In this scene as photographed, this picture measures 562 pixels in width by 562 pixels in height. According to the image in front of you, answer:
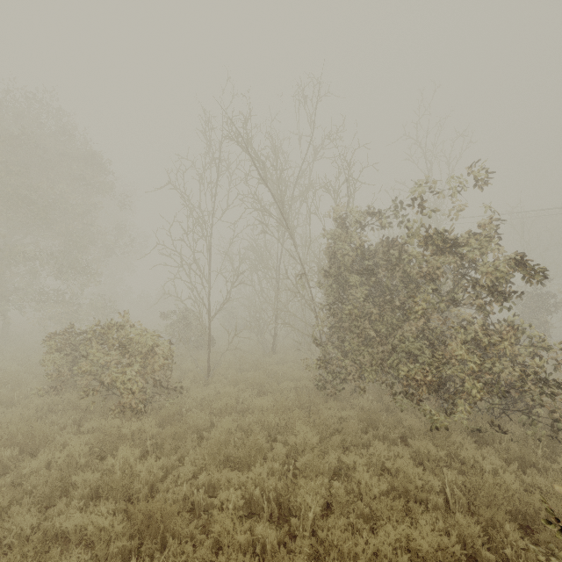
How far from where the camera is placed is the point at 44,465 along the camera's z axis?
5.25 meters

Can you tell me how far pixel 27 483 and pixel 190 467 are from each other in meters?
2.66

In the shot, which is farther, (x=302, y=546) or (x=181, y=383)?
(x=181, y=383)

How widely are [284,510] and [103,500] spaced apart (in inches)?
114

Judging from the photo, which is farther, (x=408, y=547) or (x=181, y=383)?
(x=181, y=383)

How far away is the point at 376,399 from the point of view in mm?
9094

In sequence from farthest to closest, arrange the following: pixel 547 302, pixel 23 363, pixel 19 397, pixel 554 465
1. pixel 547 302
2. pixel 23 363
3. pixel 19 397
4. pixel 554 465

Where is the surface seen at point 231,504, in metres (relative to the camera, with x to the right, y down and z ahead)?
(-0.77, 3.45, 4.34)

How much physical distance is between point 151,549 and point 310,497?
7.82 ft

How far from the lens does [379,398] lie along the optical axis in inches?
366

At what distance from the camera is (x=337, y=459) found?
575 cm

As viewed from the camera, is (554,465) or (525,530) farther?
(554,465)

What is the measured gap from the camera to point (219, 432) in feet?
20.8

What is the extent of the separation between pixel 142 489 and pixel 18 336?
59.9 ft

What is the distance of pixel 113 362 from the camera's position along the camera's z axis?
712cm

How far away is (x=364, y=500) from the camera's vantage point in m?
4.70

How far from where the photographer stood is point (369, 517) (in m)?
4.49

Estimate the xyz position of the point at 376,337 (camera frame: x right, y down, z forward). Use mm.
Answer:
(2614, 1554, 7711)

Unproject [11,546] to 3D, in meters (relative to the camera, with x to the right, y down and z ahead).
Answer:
(-3.62, 3.57, 3.78)

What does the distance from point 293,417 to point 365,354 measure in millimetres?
2469

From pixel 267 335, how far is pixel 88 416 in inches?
597

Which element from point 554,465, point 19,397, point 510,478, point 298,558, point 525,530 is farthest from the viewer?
point 19,397

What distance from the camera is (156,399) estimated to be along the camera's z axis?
27.2 feet
